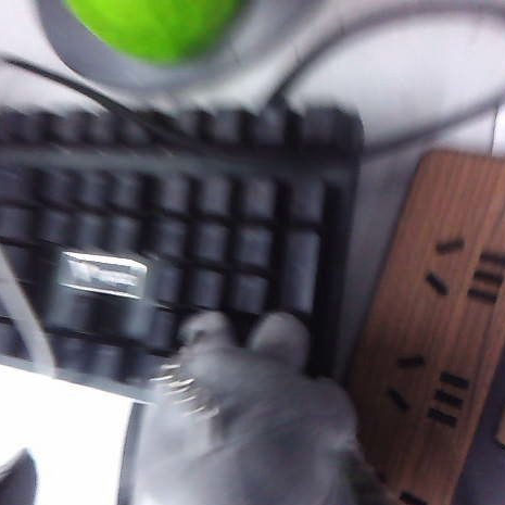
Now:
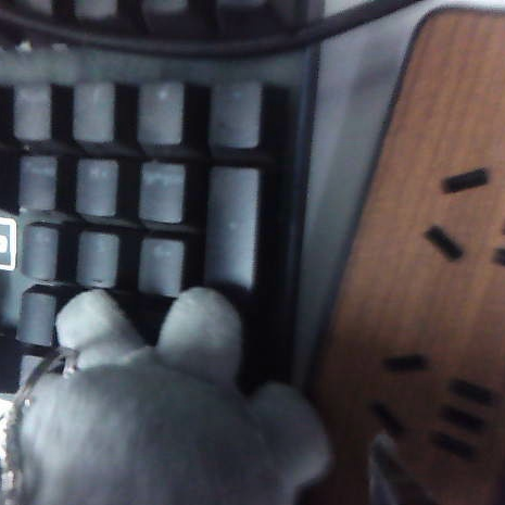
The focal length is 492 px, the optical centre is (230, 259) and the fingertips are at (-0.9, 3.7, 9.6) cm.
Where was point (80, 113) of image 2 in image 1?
[208, 196]
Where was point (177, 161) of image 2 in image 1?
[267, 227]
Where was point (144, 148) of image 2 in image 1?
[247, 219]
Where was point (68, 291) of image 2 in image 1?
[185, 310]
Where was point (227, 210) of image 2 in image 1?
[298, 259]
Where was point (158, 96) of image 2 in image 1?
[259, 188]
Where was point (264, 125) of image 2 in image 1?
[324, 208]
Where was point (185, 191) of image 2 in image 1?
[271, 247]
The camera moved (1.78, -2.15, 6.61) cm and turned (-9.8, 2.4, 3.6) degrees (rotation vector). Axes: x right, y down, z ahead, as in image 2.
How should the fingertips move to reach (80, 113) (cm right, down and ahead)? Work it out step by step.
Same point in image 1: (208, 196)
Lens distortion: small
With the camera's turn undone = (208, 196) rotated by (9.8, -2.4, -3.6) degrees = (179, 110)
Disparity in x = 179 - 80 = 99 px
Pixels from centre = 179 - 230 = -51 px
Depth = (focal length × move right - pixels from centre × move ahead) / disparity = (492 × 1.78 - (-51) × 6.61) / 99 = (875.76 - (-337.11)) / 99 = 1212.87 / 99 = 12.3 cm
Right of the camera = (x - centre x) × depth / focal length = (80 - 230) × 12.3 / 492 = -3.8 cm
Down from the camera = (y - centre y) × depth / focal length = (113 - 259) × 12.3 / 492 = -3.7 cm
From the fingertips = (right, down, depth) - fingertips = (-3.8, -3.7, 12.3) - (-0.9, 3.7, 9.6) = (-2.9, -7.4, 2.7) cm
Between the fingers? no
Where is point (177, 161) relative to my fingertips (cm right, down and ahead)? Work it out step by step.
Same point in image 1: (267, 227)
Lens distortion: small
With the camera's turn undone = (267, 227) rotated by (9.8, -2.4, -3.6) degrees = (242, 139)
Disparity in x = 242 - 177 = 65 px
Pixels from centre = 242 - 230 = 12 px
Depth = (focal length × move right - pixels from centre × move ahead) / disparity = (492 × 1.78 - 12 × 6.61) / 65 = (875.76 - 79.32) / 65 = 796.44 / 65 = 12.3 cm
Right of the camera = (x - centre x) × depth / focal length = (177 - 230) × 12.3 / 492 = -1.3 cm
Down from the camera = (y - centre y) × depth / focal length = (161 - 259) × 12.3 / 492 = -2.5 cm
From the fingertips = (right, down, depth) - fingertips = (-1.3, -2.5, 12.3) - (-0.9, 3.7, 9.6) = (-0.4, -6.2, 2.7) cm
Between the fingers? no
